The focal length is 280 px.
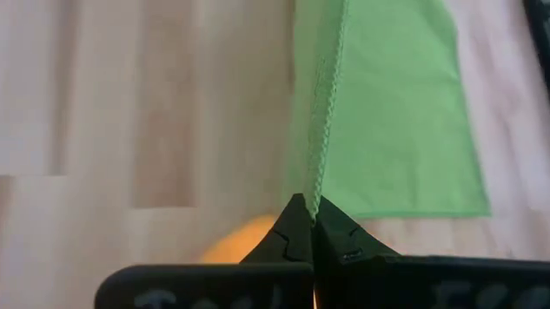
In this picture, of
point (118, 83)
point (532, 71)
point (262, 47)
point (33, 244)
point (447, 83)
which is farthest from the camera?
point (532, 71)

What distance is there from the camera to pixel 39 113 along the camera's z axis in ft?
0.66

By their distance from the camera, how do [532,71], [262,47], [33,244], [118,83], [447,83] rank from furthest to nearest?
[532,71]
[447,83]
[262,47]
[118,83]
[33,244]

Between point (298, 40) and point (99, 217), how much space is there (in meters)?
0.23

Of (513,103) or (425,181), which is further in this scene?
(513,103)

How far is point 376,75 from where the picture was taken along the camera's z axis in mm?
307

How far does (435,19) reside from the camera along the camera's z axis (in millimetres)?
360

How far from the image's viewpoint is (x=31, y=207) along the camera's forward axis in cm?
18.7

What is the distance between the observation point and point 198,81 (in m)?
0.24

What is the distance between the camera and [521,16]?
0.42 m

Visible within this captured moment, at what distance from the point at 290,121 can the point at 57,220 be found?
194mm

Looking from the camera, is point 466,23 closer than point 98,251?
No

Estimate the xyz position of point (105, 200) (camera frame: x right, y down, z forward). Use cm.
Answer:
(-12.2, 3.4, 20.2)

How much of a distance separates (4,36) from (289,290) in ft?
0.93

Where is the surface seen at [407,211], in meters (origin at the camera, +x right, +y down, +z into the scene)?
(0.134, 0.057, 0.282)

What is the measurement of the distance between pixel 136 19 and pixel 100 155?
121 mm

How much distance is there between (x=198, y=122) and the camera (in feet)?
0.77

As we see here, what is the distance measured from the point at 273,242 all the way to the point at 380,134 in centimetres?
25.4

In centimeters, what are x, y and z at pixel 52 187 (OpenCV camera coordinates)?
(-15.5, 2.3, 19.4)

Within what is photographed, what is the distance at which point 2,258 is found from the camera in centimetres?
17.7

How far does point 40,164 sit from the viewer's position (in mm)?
194

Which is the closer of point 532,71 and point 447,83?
point 447,83

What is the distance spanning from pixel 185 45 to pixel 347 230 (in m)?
0.23
